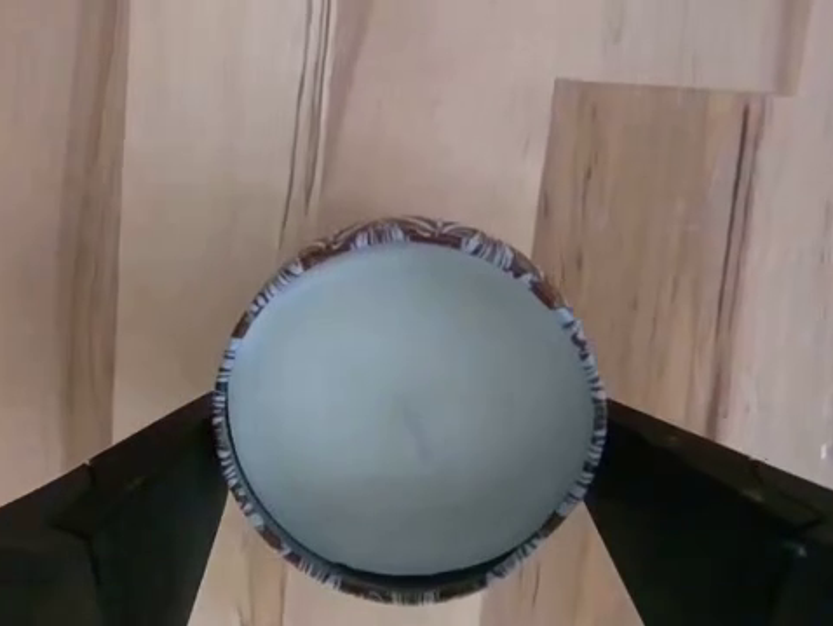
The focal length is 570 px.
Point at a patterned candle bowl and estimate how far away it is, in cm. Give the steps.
Location: (410, 417)
Opposite edges: (276, 548), (538, 270)
Apparent size = sqrt((538 - 276)^2 + (548 - 270)^2) = 382 px
Physical size: about 6.1 cm
Distance = focal length * physical size / apparent size = 570 * 6.1 / 382 = 9.1 cm
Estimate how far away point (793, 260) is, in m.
0.11
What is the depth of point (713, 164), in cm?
11.1
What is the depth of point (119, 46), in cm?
12.2
